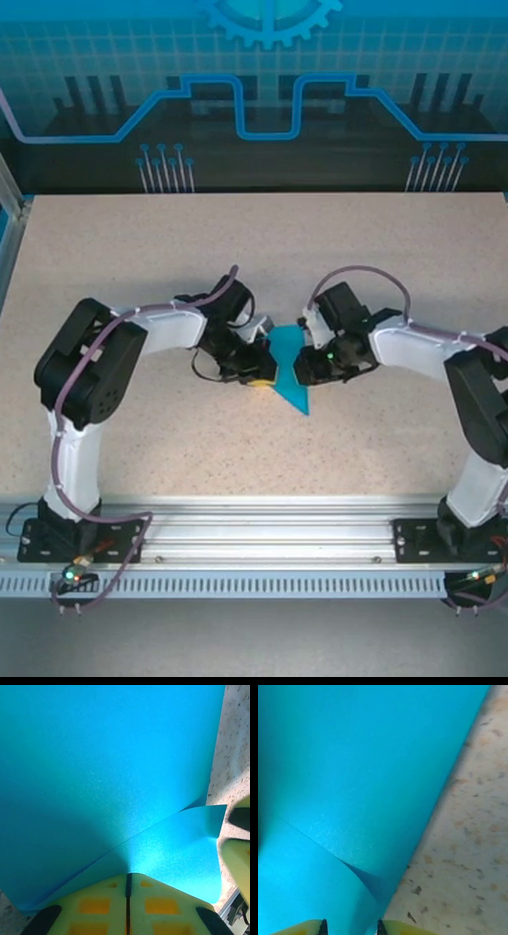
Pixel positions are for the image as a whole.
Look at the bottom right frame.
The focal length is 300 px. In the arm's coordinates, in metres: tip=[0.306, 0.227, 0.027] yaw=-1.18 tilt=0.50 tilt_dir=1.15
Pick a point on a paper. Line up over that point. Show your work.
Paper: pixel (355, 738)
Spot straight below the gripper: (367, 915)
Error right in the image: about -0.003 m
Error up in the image: about 0.063 m
Image right, in the arm's axes = (cos(yaw), sin(yaw)) = (cos(-1.18), sin(-1.18)) = (0.381, -0.925)
Image up, in the arm's axes = (-sin(yaw), cos(yaw)) = (0.925, 0.381)
Move = error right * image right + error up * image up = -0.003 * (0.381, -0.925) + 0.063 * (0.925, 0.381) = (0.057, 0.027) m
New position = tip + move = (0.306, 0.227) + (0.057, 0.027) = (0.363, 0.254) m
Distance to move = sqrt(0.057^2 + 0.027^2) = 0.063 m
Already lined up (within 0.02 m)? 0.063 >= 0.02, so no
